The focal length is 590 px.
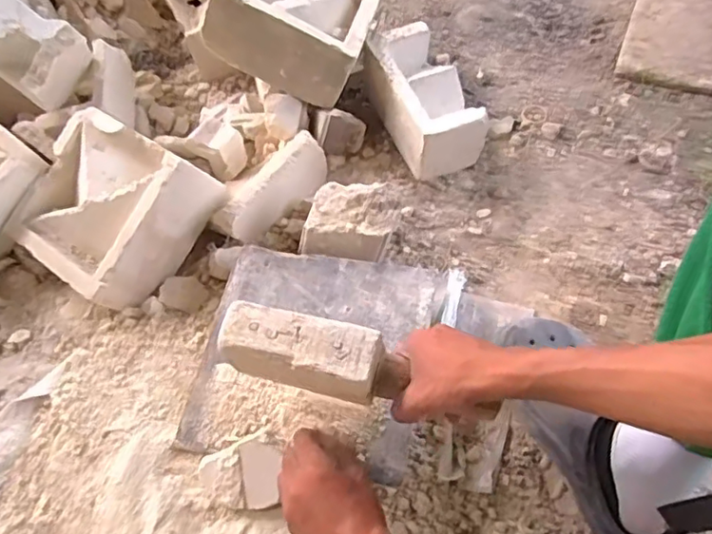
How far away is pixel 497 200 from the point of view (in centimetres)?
82.1

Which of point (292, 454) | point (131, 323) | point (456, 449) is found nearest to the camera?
point (292, 454)

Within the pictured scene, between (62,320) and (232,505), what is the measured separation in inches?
13.60

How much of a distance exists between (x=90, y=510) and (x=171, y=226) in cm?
32.3

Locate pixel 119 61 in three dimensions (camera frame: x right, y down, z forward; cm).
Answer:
(-34.3, -29.8, 87.3)

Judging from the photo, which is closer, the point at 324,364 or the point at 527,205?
the point at 324,364

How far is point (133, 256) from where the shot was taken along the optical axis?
69.5 cm

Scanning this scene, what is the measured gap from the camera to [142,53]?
3.248 feet

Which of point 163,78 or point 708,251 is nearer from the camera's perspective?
point 708,251

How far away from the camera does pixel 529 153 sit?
0.845 m

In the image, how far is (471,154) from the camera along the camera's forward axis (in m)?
0.829

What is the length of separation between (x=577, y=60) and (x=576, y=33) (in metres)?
0.080

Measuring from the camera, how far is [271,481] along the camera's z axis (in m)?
0.567

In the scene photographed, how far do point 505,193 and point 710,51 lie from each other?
0.368 metres

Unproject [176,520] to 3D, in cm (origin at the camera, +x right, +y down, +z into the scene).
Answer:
(-17.2, 24.2, 56.3)

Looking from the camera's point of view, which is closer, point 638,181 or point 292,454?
point 292,454

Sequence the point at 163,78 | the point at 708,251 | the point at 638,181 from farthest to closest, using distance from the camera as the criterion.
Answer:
the point at 163,78
the point at 638,181
the point at 708,251

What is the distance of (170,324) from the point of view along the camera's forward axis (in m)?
0.714

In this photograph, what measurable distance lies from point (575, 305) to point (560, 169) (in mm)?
212

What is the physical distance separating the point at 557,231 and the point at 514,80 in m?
0.272

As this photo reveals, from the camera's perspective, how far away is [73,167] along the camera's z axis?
776mm

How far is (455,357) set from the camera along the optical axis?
1.564 ft

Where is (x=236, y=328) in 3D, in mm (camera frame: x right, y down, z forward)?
(-102, 53, 507)
